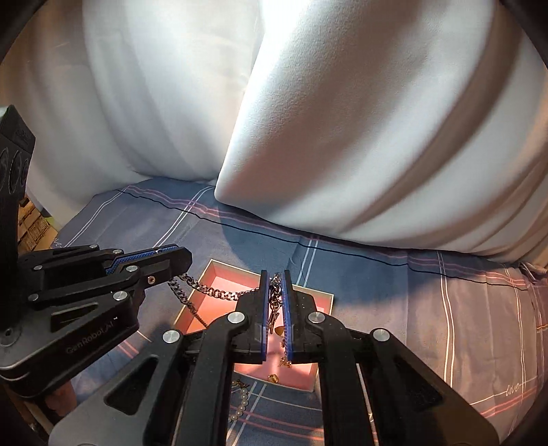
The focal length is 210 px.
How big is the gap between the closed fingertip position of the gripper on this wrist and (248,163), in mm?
126

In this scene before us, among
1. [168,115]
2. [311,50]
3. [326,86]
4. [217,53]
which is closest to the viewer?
[311,50]

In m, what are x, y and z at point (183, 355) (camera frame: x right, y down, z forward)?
(-0.033, 0.049, 0.060)

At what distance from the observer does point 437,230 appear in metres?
0.26

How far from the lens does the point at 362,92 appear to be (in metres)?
0.13

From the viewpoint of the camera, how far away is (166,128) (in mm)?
352

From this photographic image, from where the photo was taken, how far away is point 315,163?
0.702 ft

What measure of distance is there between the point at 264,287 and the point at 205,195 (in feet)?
1.52

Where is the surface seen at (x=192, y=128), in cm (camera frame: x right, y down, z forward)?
(-15.3, -17.6, 35.2)

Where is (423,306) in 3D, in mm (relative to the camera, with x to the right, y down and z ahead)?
(277, 156, 294)

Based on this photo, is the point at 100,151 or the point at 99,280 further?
the point at 100,151

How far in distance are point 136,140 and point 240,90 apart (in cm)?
29.0

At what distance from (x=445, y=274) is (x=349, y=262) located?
9.28 inches

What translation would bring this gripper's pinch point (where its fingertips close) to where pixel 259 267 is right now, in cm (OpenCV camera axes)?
(-2.6, 4.7, 24.6)

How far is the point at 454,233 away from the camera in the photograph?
0.28 m

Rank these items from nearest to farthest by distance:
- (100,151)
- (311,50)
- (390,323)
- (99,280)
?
(99,280)
(311,50)
(390,323)
(100,151)

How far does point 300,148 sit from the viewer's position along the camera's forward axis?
0.623ft

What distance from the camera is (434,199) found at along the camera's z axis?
8.80 inches

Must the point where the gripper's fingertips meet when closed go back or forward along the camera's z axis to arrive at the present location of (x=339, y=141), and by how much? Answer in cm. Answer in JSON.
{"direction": "forward", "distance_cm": 5.4}

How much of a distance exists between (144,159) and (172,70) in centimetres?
32.2

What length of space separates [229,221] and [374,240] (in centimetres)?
30.2

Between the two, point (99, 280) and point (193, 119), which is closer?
point (99, 280)

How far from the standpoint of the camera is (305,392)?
0.22 metres

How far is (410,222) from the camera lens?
260 millimetres

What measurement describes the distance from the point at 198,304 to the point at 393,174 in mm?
326

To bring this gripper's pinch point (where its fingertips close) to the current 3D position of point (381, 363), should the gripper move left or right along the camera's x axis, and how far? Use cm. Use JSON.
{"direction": "right", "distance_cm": 3.6}

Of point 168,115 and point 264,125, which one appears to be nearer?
point 264,125
